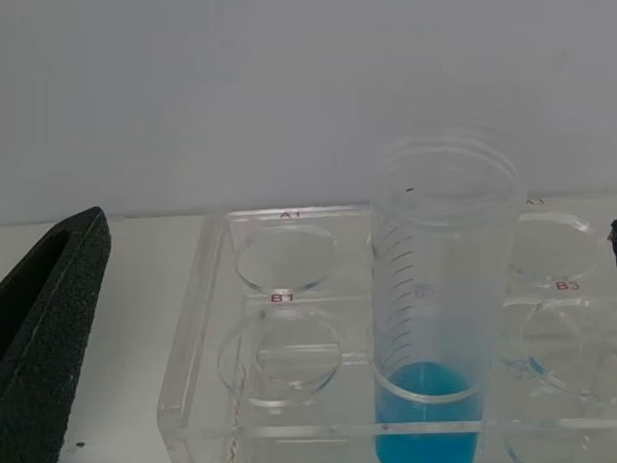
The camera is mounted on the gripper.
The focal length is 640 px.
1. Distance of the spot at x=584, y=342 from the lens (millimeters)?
Approx. 237 mm
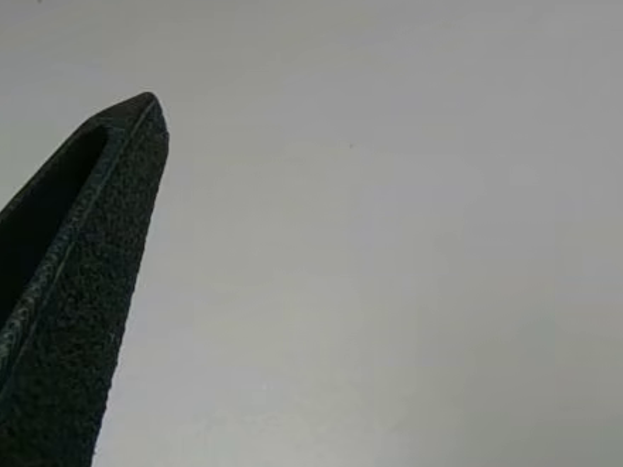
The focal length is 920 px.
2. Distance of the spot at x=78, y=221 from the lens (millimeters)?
Approx. 100 mm
